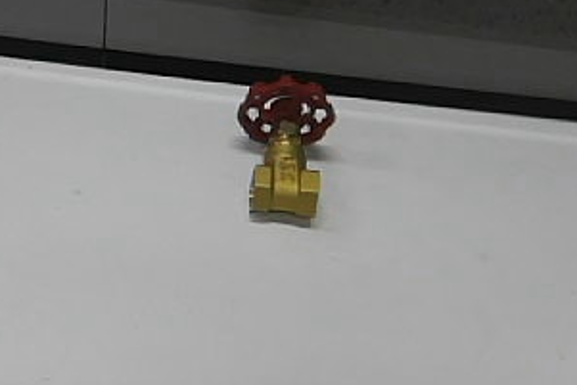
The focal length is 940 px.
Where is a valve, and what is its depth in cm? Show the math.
Position in the image: (284, 113)
Edges: (275, 212), (290, 77)
Apparent span = sqrt((290 - 275)^2 + (212 - 77)^2) = 136 px
Physical span ≈ 7.3 cm
Depth = focal length * physical span / apparent span = 940 * 7.3 / 136 = 50.5 cm
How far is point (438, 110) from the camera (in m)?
0.573
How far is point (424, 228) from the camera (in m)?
0.494
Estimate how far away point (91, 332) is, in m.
0.422
